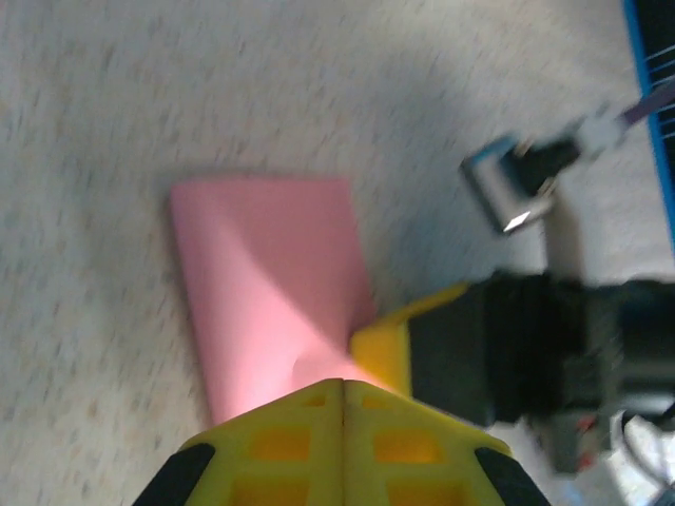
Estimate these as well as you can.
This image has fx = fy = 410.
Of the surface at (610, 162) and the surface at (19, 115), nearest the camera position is the surface at (19, 115).
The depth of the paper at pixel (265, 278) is 18.0 cm.
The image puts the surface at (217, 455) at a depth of 6.2 cm.
